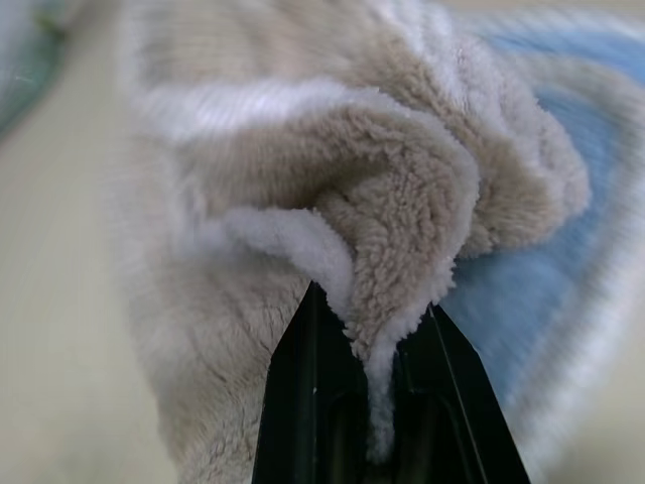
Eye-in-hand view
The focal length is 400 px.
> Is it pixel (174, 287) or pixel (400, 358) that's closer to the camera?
Pixel (400, 358).
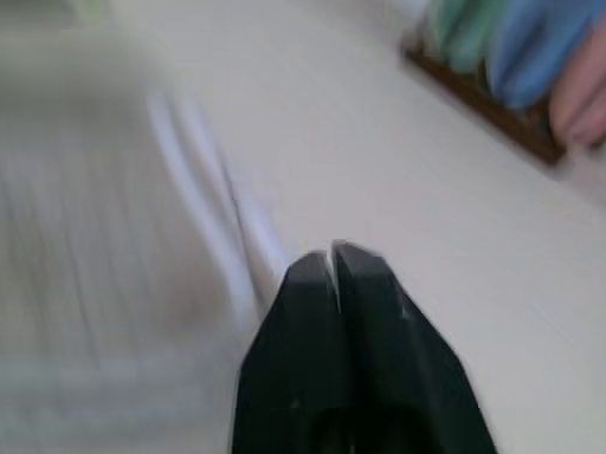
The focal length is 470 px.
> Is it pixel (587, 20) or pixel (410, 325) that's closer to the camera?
Pixel (410, 325).
